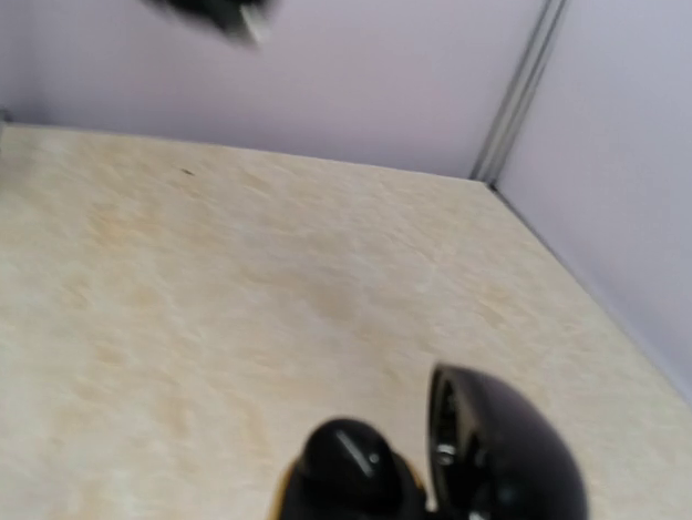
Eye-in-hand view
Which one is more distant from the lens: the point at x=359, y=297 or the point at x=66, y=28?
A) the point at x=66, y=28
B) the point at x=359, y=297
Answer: A) the point at x=66, y=28
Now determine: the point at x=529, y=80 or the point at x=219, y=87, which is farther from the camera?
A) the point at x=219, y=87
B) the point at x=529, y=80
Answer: B) the point at x=529, y=80
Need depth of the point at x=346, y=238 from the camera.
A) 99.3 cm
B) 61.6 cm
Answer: B) 61.6 cm
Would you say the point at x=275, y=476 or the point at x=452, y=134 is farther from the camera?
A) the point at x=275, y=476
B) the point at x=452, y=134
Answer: B) the point at x=452, y=134
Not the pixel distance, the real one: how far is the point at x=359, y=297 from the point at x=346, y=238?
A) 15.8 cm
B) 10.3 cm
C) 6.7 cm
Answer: B) 10.3 cm
